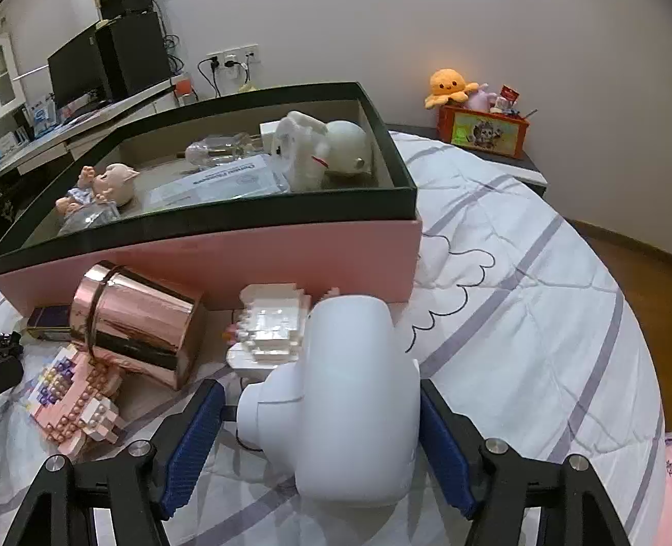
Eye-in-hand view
What is the distance between the camera and the point at (140, 419)?

10.8 centimetres

depth from camera for the point at (97, 474)

5.2 centimetres

How far do you reckon the point at (260, 244) is from the point at (400, 129)?

122.7 centimetres

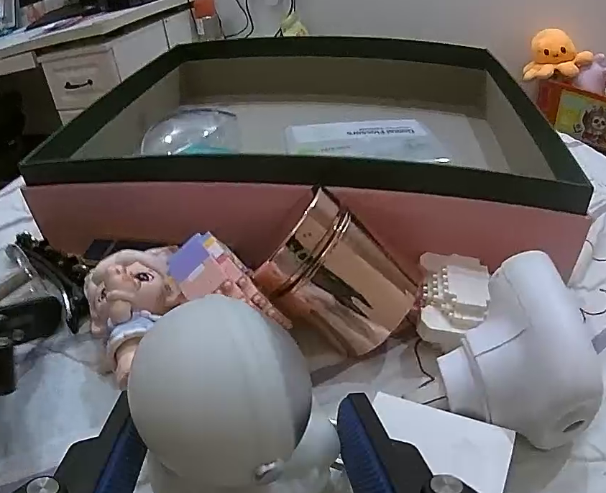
What is the distance between the camera and the point at (109, 323)?

15.2 centimetres

depth from camera for the point at (466, 12)

114.4 centimetres

How far do you reckon the point at (24, 369) is from the point at (161, 10)?

130.2 centimetres

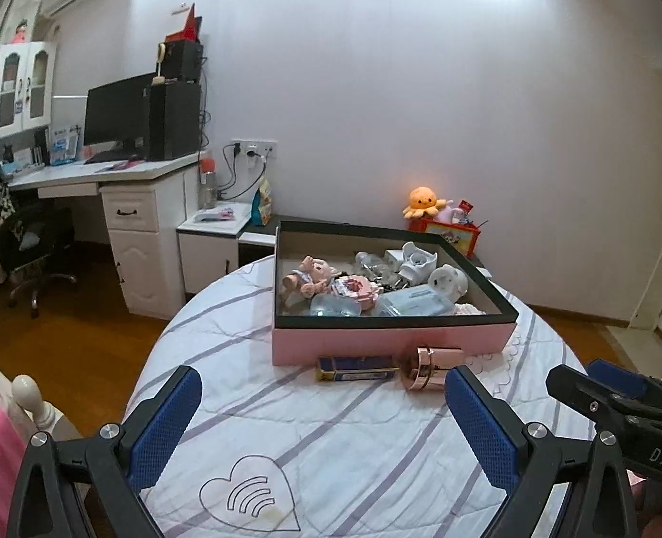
What is the distance between the camera and the point at (222, 90)?

123.7 centimetres

depth from camera for the point at (346, 151)

138.8 centimetres

How far do you reckon the point at (222, 90) is from the point at (292, 526)?

163.5 centimetres

